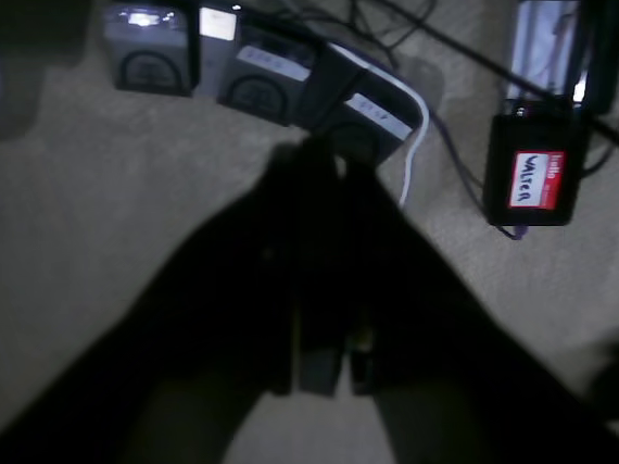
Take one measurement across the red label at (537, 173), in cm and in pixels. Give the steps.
True span ≈ 6.8 cm
Endpoints: (532, 208), (541, 151)
Span in the image = √((541 - 532)² + (208 - 151)²) = 58 px
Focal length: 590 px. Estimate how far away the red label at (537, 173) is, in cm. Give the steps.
Distance from the camera = focal length · true span / span in the image = 590 · 6.8 / 58 = 69.2 cm
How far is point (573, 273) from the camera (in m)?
0.83
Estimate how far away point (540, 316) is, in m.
0.88
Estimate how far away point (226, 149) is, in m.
0.73
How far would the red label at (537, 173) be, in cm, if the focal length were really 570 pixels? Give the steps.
Distance from the camera = focal length · true span / span in the image = 570 · 6.8 / 58 = 66.8 cm
